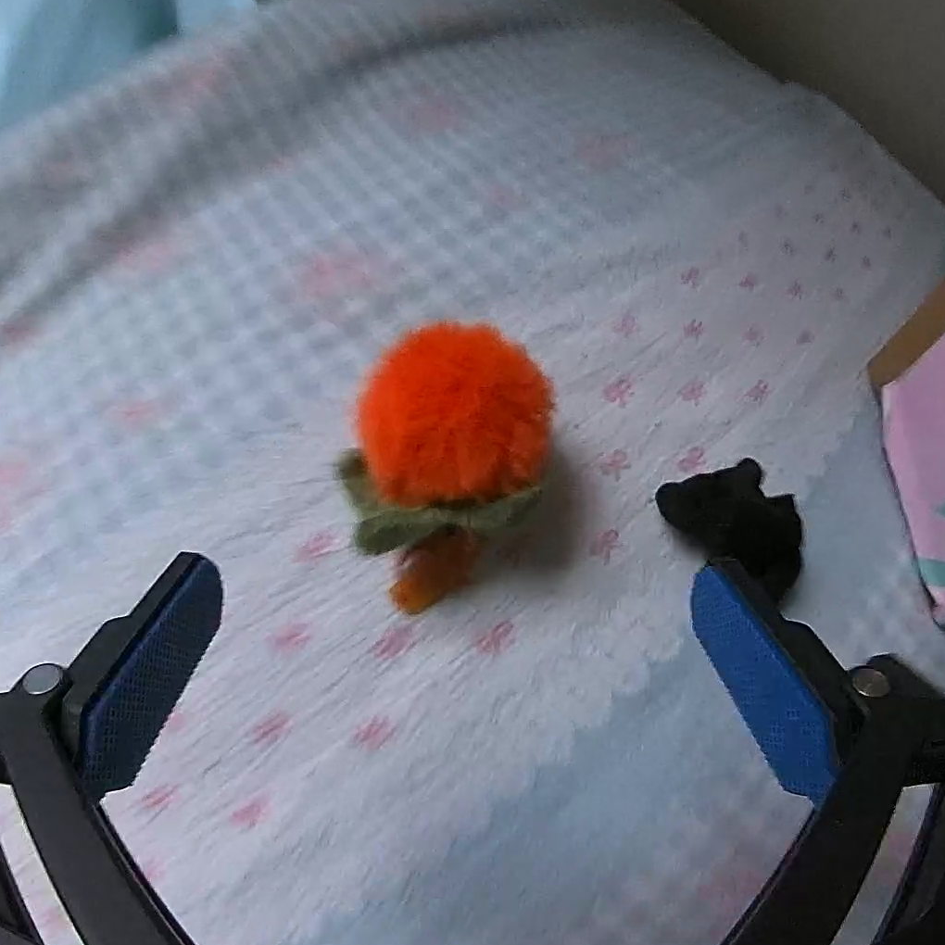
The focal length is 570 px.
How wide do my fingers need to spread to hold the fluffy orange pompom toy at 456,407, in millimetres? Roughly 69mm.
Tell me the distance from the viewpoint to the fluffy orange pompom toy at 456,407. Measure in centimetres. I'd estimate 18.8cm.
